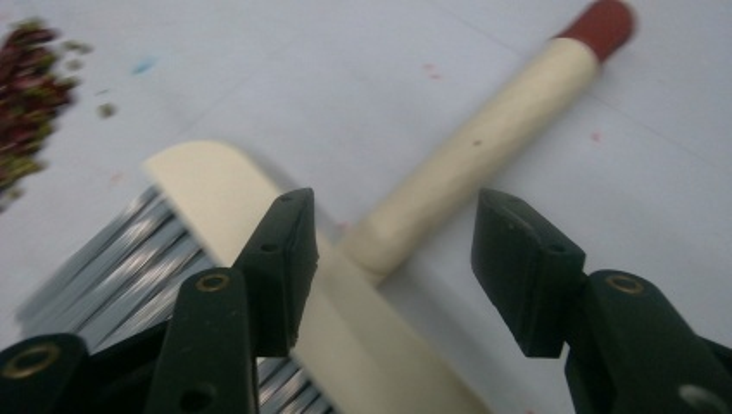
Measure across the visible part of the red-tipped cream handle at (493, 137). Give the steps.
Real size ≈ 2.0 cm
Edges: (474, 117), (511, 156)
Size in the image = √((511 - 474)² + (156 - 117)²) = 54 px
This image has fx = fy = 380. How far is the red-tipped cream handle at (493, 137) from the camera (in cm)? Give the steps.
Depth = focal length × real size / size in the image = 380 × 2.0 / 54 = 14.1 cm
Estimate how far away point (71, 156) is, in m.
0.166
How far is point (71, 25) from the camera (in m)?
0.195
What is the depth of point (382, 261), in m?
0.130
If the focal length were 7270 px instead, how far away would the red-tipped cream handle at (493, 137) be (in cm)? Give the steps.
Depth = focal length × real size / size in the image = 7270 × 2.0 / 54 = 269.3 cm
